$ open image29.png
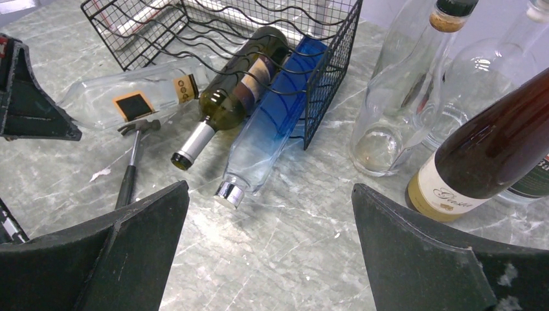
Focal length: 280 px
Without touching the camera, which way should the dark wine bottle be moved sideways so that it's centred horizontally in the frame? left
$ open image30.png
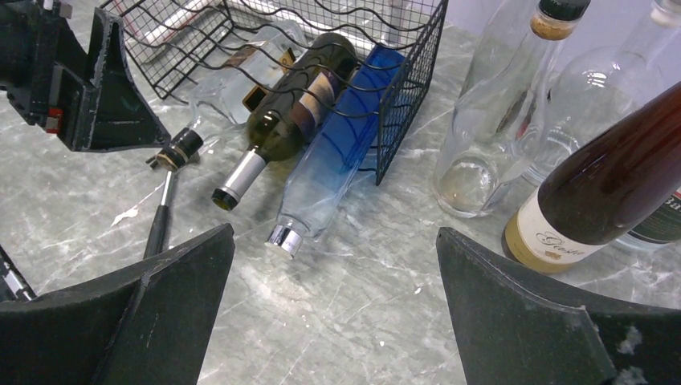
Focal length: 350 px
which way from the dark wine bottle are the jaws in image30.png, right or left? left
